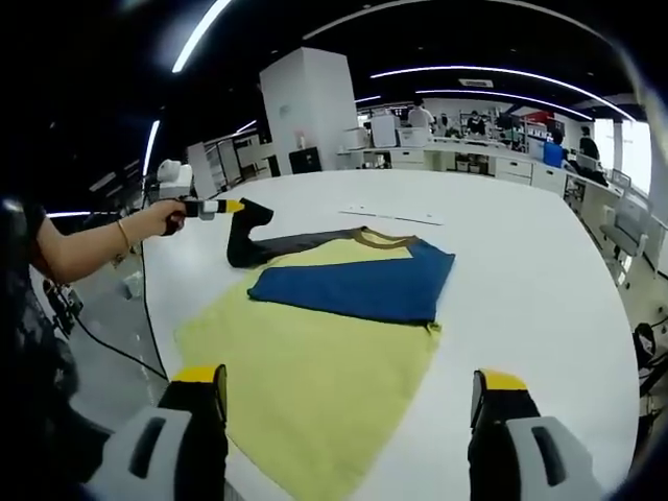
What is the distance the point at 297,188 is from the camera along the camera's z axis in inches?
40.35

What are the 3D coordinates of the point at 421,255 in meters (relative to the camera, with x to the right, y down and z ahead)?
(0.131, -0.021, 0.367)

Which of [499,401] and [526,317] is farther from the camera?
[526,317]

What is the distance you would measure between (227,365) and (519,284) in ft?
1.441

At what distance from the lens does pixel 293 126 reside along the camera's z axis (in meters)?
2.580

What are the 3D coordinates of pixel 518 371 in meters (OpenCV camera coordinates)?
(0.186, 0.112, 0.164)

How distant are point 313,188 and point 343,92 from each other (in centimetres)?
280.6

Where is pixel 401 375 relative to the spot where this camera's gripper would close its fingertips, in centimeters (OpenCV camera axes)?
(4.6, 5.5, 7.4)

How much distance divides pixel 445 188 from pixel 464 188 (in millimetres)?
79

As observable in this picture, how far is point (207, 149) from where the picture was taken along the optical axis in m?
4.709

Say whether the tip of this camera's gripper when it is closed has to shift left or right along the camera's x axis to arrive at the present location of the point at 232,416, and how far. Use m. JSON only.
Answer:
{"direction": "left", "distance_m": 0.136}

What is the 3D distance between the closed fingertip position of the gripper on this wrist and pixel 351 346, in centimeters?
12.3

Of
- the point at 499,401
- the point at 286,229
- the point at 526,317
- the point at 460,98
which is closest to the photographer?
the point at 499,401

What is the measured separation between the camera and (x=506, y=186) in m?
0.669

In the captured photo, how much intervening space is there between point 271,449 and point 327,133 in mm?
3144

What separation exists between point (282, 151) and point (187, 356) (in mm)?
3331

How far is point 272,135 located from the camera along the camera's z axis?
9.248 ft

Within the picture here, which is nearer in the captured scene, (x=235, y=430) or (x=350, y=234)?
(x=235, y=430)

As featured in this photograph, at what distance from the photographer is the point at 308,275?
37.5cm

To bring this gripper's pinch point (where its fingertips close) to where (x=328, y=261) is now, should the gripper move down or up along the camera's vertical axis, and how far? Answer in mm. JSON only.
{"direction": "up", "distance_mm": 66}

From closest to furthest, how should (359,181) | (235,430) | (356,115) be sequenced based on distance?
(235,430)
(359,181)
(356,115)

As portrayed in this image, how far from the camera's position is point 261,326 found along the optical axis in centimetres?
29.4

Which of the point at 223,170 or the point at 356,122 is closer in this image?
the point at 356,122

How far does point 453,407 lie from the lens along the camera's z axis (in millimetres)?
159

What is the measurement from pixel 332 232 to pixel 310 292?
0.210 m

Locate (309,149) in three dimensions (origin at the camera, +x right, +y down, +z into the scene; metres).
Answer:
(-0.460, -1.505, 2.508)

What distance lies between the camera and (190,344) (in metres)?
0.275
